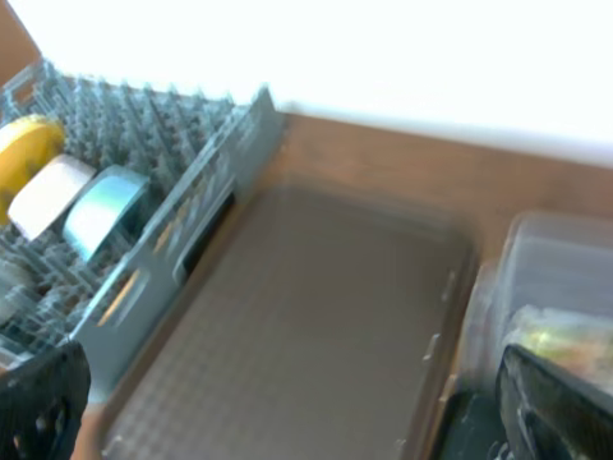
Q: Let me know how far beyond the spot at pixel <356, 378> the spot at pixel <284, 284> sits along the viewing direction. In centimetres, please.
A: 7.9 cm
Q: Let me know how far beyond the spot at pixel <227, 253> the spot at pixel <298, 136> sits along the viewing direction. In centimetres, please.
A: 13.2 cm
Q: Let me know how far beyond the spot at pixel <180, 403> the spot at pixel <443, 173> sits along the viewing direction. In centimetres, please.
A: 14.8 cm
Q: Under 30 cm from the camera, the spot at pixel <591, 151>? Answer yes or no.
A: no
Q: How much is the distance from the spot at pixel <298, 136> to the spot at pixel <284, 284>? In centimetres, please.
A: 27.4 cm
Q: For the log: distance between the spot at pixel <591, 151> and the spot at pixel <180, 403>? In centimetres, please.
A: 59.0 cm
